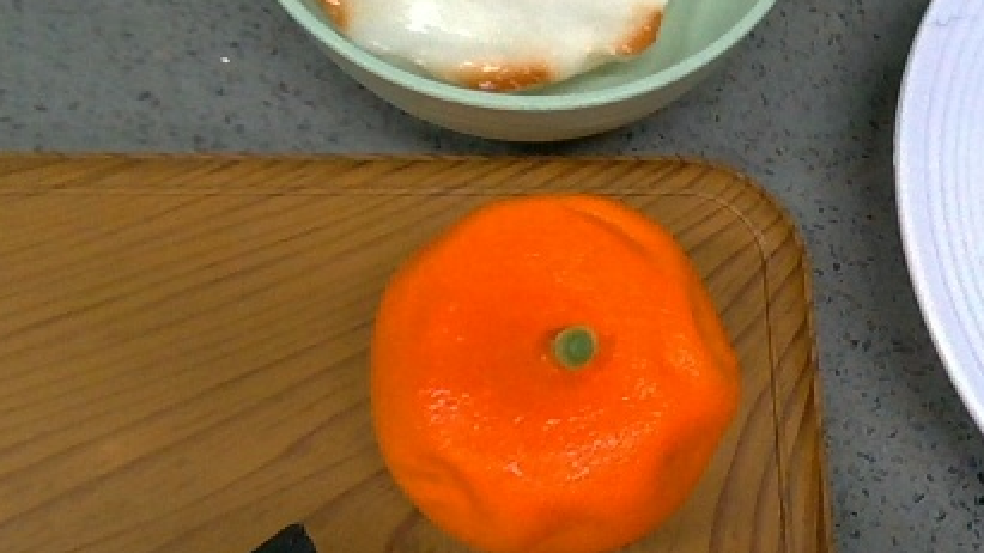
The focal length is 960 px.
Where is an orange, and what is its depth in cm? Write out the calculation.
Pixel: (554, 374)
Edges: (465, 218), (627, 541)
Size in pixels = √((627 - 465)² + (541 - 218)²) = 361 px
Real size ≈ 6.9 cm
Depth = focal length · real size / size in pixels = 960 · 6.9 / 361 = 18.3 cm
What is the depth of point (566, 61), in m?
0.236
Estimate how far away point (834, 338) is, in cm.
25.5
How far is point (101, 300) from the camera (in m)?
0.223
